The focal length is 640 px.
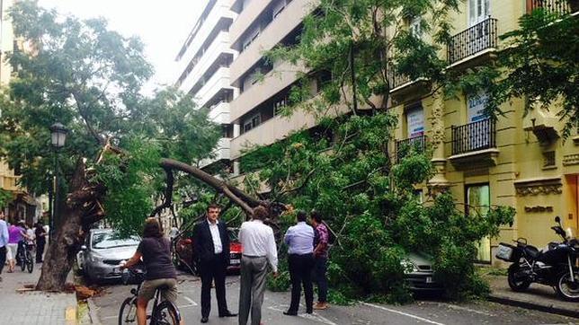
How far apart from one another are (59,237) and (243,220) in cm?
447

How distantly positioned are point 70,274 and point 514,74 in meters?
15.2

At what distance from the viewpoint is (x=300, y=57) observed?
19.9m

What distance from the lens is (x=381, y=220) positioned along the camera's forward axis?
1336cm

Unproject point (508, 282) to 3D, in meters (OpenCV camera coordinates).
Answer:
(4.94, 2.71, 14.41)

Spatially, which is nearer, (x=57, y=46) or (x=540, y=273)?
(x=540, y=273)

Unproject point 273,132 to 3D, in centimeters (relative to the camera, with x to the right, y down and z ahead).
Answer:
(-87, -167, 3538)

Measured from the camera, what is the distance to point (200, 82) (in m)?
57.3

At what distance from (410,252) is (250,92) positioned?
27.6 meters

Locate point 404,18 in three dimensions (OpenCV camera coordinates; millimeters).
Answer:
(3367, -4239, 18781)

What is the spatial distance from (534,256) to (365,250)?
3.75 metres

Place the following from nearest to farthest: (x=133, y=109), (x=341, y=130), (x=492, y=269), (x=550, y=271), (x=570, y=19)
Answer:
(x=570, y=19) → (x=550, y=271) → (x=341, y=130) → (x=492, y=269) → (x=133, y=109)

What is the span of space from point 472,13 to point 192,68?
45.3 m

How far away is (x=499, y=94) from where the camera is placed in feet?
33.7

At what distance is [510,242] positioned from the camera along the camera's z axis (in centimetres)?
1875

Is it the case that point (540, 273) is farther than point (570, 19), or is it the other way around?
point (540, 273)

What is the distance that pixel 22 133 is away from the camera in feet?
87.1

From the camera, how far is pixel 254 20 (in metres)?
39.9

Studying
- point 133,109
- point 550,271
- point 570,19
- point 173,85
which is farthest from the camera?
point 173,85

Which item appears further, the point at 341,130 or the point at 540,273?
the point at 341,130

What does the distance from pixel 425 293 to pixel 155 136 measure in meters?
13.7

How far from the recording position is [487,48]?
1900cm

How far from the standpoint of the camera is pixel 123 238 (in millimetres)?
15703
